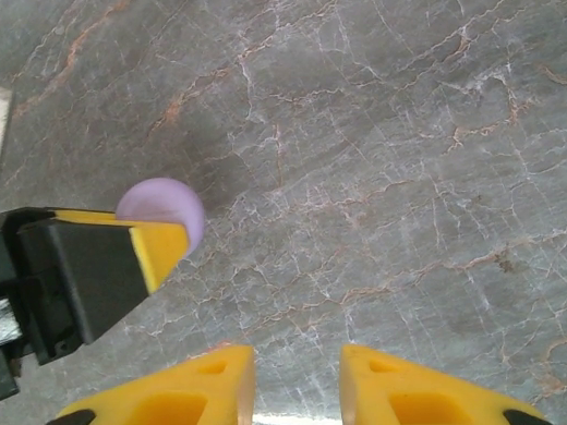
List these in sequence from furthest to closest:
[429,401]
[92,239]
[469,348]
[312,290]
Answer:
[312,290] > [469,348] > [92,239] > [429,401]

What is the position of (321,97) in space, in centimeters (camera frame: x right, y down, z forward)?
(2.4, -7.2, 26.4)

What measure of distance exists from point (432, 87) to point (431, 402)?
0.677ft

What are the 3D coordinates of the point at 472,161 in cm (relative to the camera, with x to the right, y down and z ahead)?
(10.4, -2.8, 23.0)

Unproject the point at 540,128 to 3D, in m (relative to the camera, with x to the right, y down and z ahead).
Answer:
(0.135, -0.044, 0.217)

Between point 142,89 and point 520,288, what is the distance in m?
0.28

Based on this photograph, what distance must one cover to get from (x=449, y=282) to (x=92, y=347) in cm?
26.8

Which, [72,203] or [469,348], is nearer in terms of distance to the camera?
[469,348]

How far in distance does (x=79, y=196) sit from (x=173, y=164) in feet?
0.31

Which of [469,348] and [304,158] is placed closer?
[469,348]

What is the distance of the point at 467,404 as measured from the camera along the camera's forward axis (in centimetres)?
6.5

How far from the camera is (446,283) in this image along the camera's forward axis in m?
0.23

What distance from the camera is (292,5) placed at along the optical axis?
27.2cm

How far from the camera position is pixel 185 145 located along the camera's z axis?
0.30 meters

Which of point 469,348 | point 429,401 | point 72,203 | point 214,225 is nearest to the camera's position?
point 429,401

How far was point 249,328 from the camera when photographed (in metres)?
0.28

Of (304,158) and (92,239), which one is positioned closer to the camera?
(92,239)

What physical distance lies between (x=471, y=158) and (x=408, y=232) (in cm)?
5.4

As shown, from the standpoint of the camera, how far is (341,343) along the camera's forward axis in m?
0.26

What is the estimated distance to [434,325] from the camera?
0.779ft

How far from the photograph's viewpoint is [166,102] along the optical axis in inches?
12.16

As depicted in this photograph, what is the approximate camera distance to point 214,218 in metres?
0.29

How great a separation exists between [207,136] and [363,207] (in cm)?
11.9
